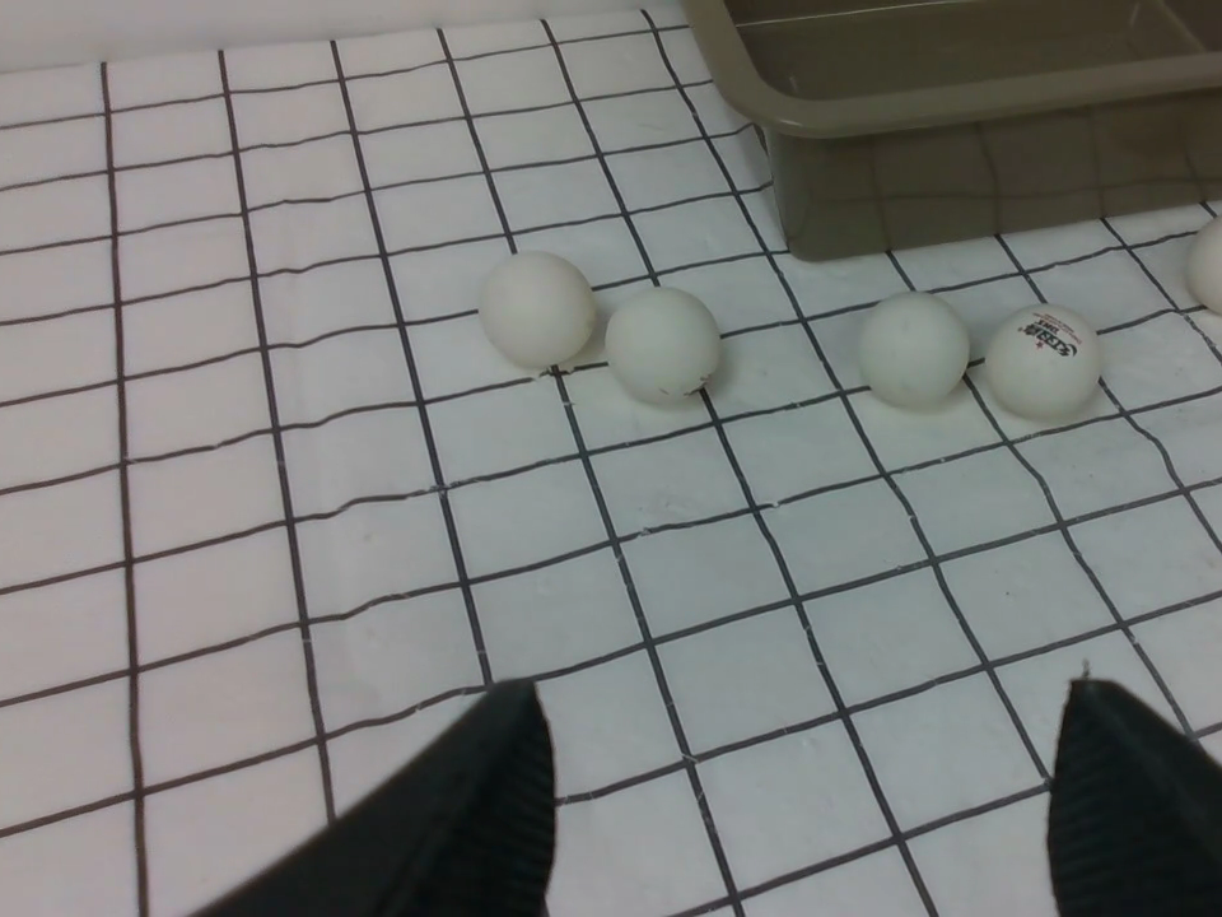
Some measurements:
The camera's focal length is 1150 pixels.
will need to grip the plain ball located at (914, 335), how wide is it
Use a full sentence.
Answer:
Width-wise, the plain ball located at (914, 335) comes in at 39 millimetres.
